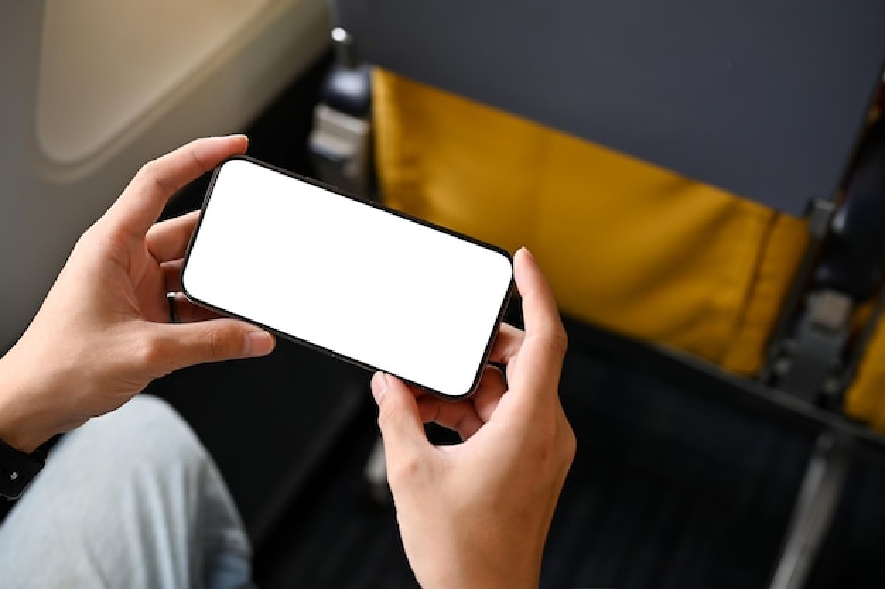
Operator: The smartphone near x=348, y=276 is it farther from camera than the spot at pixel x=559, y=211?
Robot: no
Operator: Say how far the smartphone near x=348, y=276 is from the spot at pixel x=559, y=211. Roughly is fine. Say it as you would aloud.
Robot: eleven inches
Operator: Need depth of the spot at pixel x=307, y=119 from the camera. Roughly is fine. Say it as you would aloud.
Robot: forty-one inches
